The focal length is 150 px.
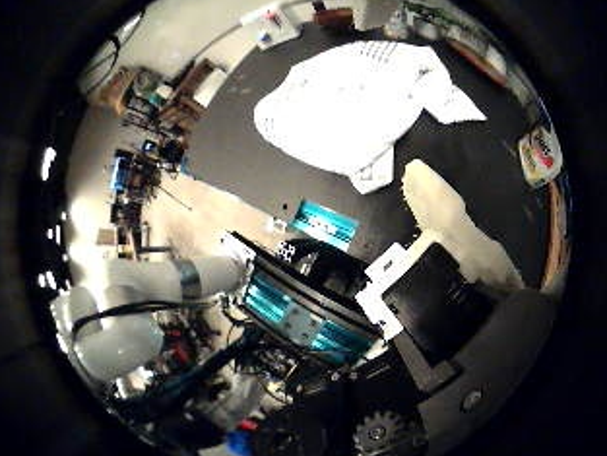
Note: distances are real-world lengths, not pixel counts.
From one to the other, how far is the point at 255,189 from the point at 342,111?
0.207 metres

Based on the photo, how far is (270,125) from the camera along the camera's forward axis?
233 mm

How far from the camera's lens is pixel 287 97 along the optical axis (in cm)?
22.4

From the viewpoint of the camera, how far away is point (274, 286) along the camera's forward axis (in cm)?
32.9

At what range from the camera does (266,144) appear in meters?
0.260

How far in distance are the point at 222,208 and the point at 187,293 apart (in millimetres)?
1385

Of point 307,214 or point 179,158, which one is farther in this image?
point 179,158

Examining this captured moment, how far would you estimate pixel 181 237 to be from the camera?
1739 millimetres

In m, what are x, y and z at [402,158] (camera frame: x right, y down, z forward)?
(0.144, -0.100, 0.175)

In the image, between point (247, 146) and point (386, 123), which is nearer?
point (386, 123)

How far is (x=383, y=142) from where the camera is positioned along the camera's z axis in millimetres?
164

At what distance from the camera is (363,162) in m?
0.173

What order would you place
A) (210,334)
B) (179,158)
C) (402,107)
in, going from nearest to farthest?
(402,107)
(210,334)
(179,158)

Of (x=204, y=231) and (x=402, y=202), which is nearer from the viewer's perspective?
(x=402, y=202)

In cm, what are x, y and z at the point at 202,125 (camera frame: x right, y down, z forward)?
(-35.7, -36.2, 38.0)

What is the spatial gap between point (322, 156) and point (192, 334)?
8.139 ft

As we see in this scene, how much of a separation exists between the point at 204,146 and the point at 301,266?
623 millimetres

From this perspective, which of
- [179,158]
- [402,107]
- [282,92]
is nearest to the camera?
[402,107]

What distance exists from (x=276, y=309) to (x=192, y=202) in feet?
6.554

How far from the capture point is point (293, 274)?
324 millimetres

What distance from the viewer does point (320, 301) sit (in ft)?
0.943

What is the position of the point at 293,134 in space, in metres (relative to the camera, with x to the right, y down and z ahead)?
(-0.016, -0.157, 0.221)

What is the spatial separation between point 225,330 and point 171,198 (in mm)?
2287
